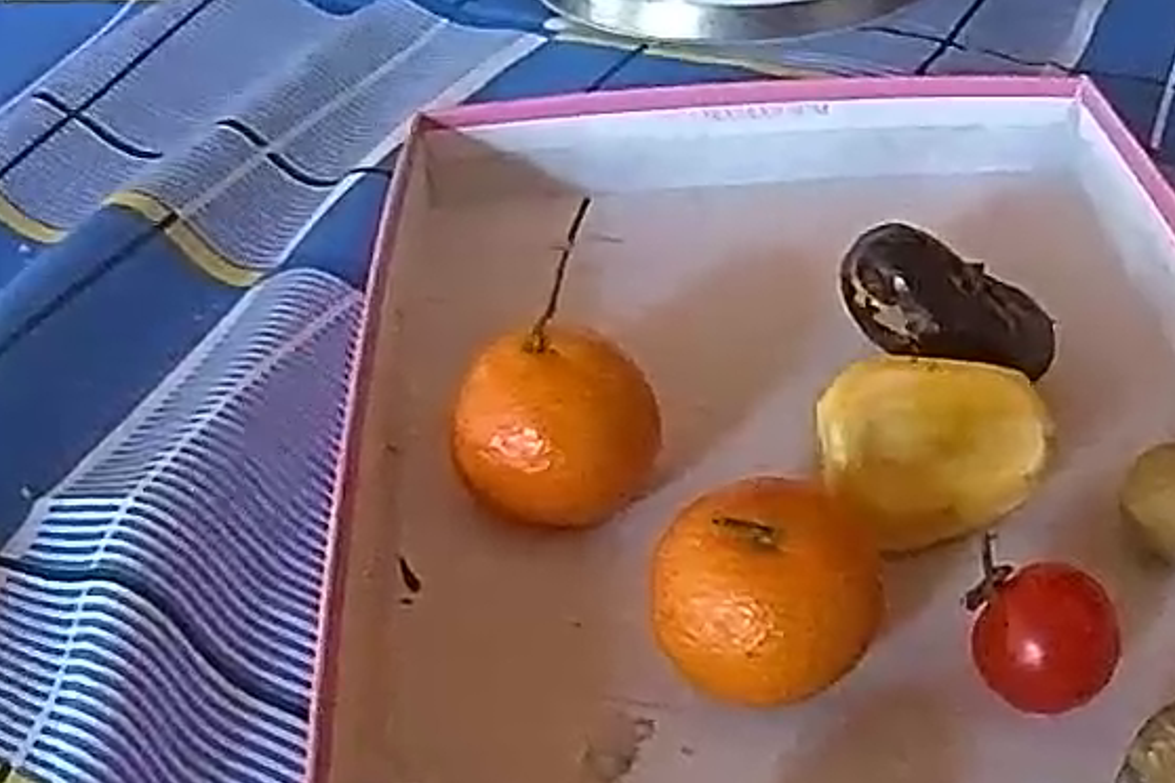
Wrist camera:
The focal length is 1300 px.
For a two-finger grasp, how wide is the red fruit?
Answer: Looks like 1.0 inches.
